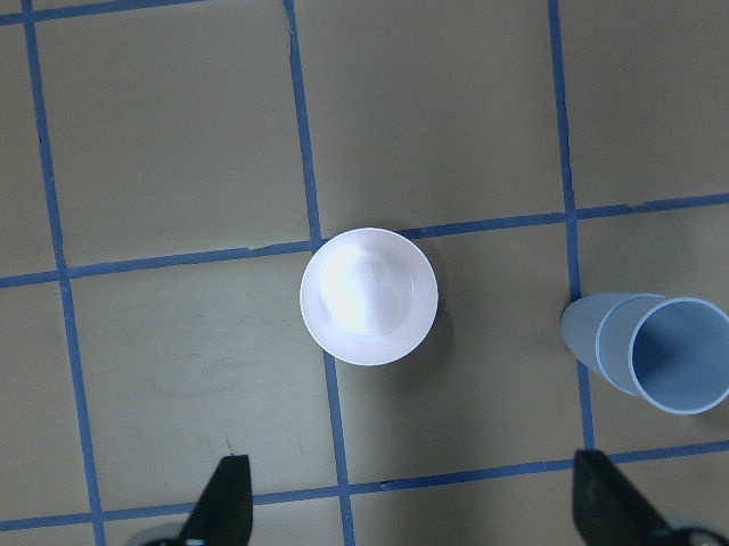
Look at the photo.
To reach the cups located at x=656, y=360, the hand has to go right.
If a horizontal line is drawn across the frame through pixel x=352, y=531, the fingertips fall above it.
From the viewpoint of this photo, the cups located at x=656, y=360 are 17 inches away.
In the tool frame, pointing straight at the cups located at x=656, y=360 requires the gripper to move down.
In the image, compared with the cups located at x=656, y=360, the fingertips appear lower.
